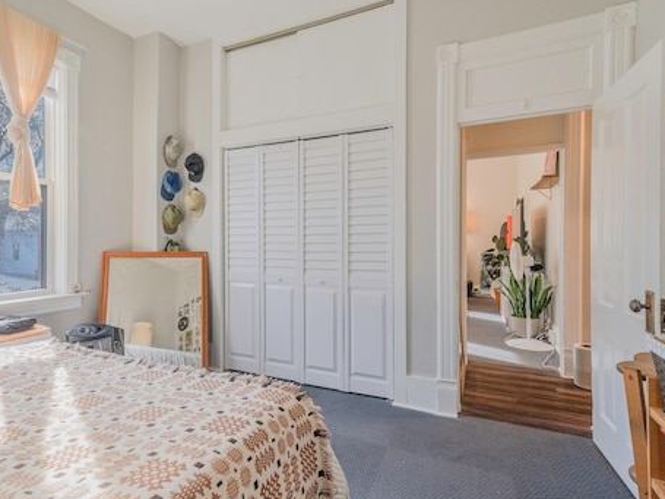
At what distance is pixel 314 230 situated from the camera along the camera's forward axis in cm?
308

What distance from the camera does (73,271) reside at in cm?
281

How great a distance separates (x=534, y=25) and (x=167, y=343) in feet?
11.4

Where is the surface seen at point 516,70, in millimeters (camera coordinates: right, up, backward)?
(1132, 1121, -2569)

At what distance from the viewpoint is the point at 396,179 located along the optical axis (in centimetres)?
281

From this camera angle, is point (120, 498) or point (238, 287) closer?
point (120, 498)

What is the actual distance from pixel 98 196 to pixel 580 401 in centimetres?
403

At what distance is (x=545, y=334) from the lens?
15.8 feet

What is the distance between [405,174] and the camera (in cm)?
278

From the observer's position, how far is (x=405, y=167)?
2781 mm

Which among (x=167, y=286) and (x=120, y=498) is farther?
(x=167, y=286)

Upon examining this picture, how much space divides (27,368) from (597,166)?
297cm

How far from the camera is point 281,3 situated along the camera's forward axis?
297cm

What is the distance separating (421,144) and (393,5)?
1032mm

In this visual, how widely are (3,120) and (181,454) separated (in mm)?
2781

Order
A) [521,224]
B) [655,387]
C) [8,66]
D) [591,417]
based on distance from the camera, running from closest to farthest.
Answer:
[655,387]
[8,66]
[591,417]
[521,224]

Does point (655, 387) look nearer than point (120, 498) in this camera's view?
No

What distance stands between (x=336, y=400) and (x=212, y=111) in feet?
8.57

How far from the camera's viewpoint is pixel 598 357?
93.9 inches

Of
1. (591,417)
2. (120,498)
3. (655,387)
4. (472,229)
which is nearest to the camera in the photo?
(120,498)

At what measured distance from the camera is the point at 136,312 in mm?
3106

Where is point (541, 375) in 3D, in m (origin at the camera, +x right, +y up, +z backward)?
(1.79, -1.09, -3.64)

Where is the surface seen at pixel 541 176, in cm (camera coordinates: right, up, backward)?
(243, 87, -491)
